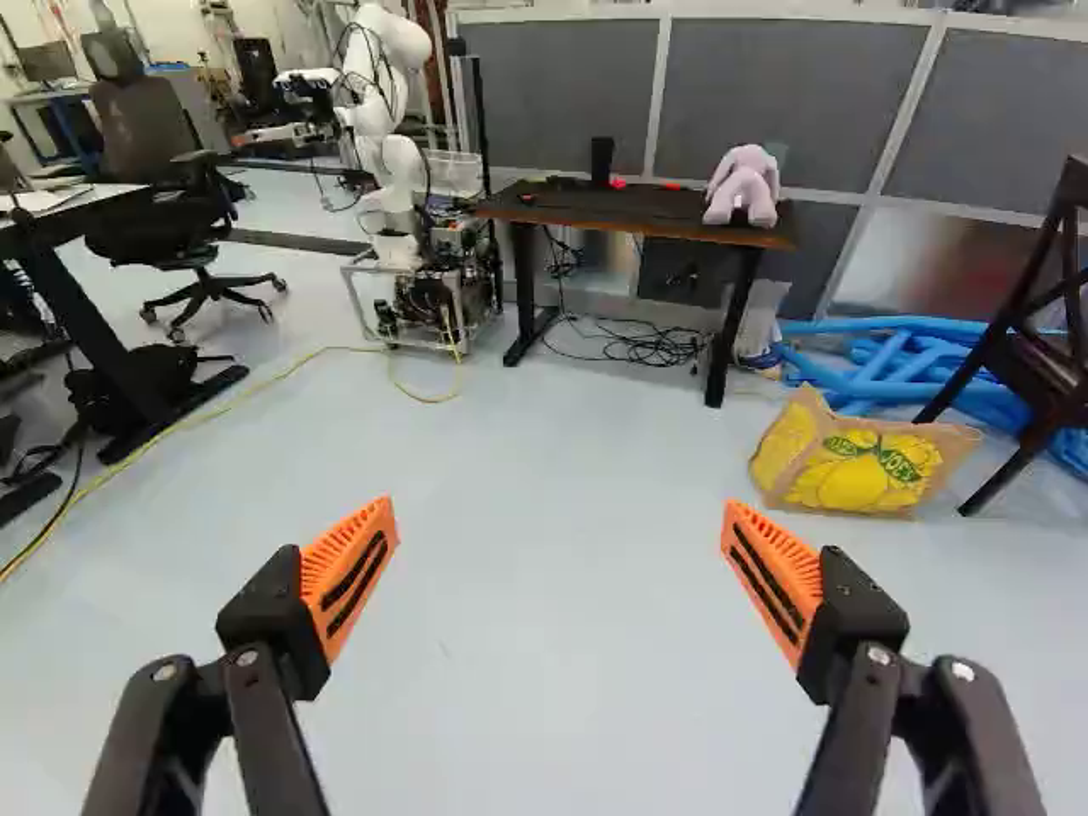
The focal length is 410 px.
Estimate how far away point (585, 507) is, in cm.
123.8
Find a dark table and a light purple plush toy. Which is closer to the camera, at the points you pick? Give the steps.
Dark table: pixel (655, 208), depth ≈ 141.6 cm
Light purple plush toy: pixel (742, 182), depth ≈ 117.4 cm
Comparison: 117.4 < 141.6
Answer: light purple plush toy
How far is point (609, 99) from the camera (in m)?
1.550
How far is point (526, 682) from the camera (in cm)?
88.7
